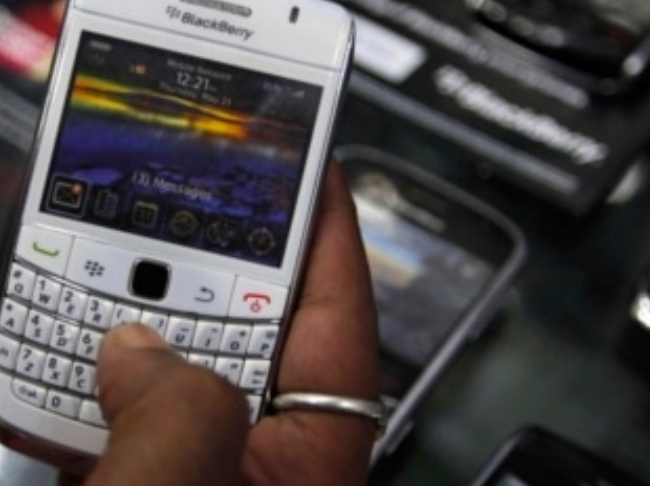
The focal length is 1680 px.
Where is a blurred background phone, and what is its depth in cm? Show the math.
Position in the image: (424, 273)
Edges: (403, 436), (416, 168)
Span in pixels = √((416 - 403)² + (436 - 168)²) = 268 px
Real span ≈ 7.7 cm
Depth = focal length · real span / span in pixels = 1680 · 7.7 / 268 = 48.3 cm
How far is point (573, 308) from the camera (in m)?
0.484
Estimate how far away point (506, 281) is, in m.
0.472
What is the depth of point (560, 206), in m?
0.490
